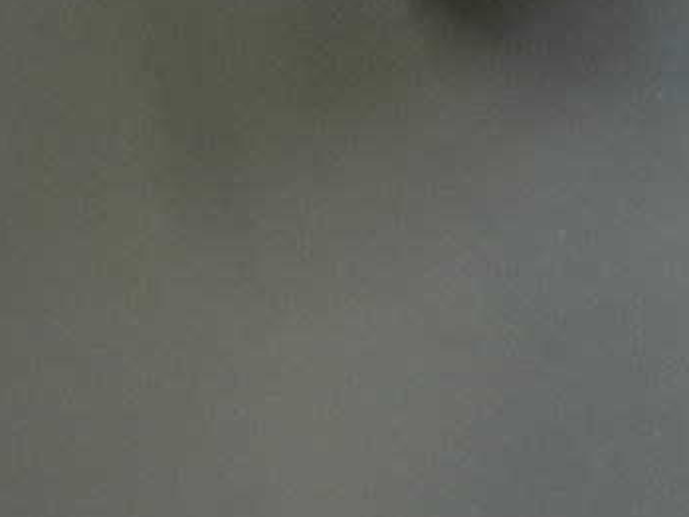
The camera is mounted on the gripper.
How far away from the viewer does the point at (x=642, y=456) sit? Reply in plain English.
Looking through the camera, the point at (x=642, y=456) is about 29.7 cm away.

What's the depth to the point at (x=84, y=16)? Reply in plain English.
The point at (x=84, y=16) sits 34.7 cm from the camera.

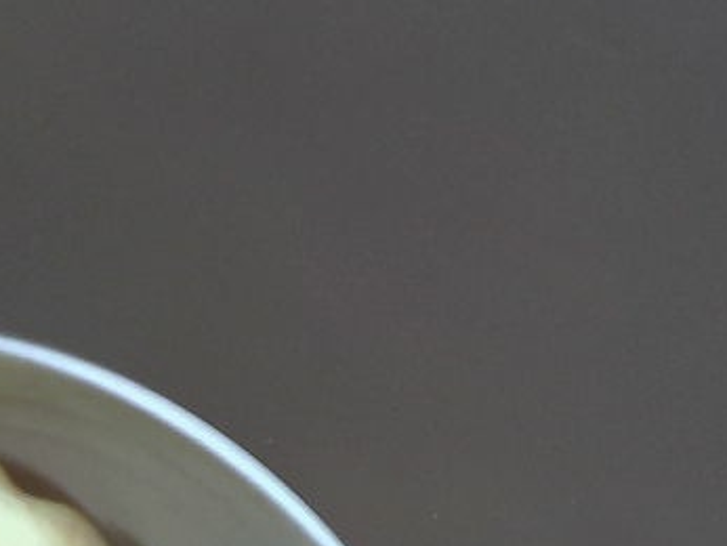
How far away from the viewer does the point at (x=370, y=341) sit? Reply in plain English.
Looking through the camera, the point at (x=370, y=341) is about 32.9 cm away.

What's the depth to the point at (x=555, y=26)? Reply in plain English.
The point at (x=555, y=26) sits 29.7 cm from the camera.

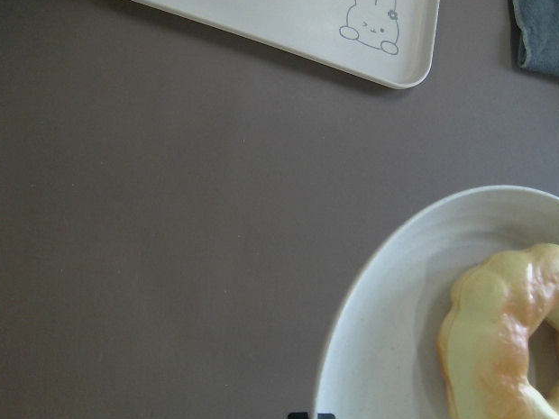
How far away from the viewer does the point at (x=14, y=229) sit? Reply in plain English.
Looking through the camera, the point at (x=14, y=229) is about 27.9 cm away.

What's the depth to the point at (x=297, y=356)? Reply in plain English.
The point at (x=297, y=356) sits 32.4 cm from the camera.

